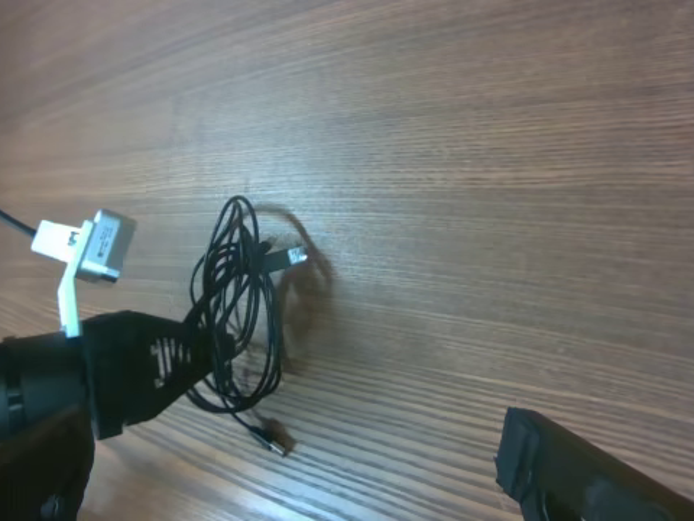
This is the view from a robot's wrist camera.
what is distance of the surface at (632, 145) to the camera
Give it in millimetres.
272 mm, roughly.
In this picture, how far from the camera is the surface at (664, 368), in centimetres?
25.8 cm from the camera.
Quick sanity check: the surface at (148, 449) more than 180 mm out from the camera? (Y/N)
Y
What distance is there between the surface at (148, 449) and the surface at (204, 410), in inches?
~4.4 in
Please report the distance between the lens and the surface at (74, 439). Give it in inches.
Roughly 3.2 in from the viewpoint.
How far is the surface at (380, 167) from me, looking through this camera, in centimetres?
I'd say 34.1 cm.
